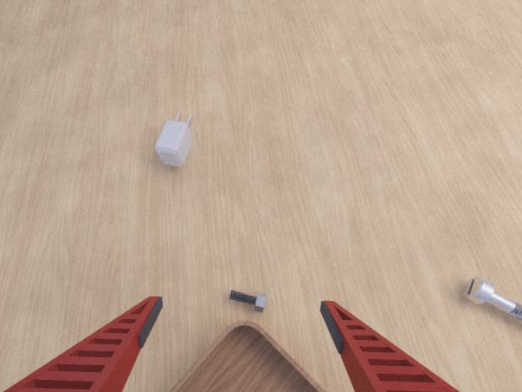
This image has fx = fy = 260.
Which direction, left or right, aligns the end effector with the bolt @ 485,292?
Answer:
right
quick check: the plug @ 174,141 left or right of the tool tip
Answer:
left
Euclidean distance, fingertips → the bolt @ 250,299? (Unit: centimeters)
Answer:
about 9.3cm
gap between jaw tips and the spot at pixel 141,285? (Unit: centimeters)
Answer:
about 13.5cm
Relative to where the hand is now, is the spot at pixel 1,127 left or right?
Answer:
left
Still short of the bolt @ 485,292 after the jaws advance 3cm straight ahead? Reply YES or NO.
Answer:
YES
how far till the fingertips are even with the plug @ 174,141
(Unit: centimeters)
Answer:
about 15.1cm
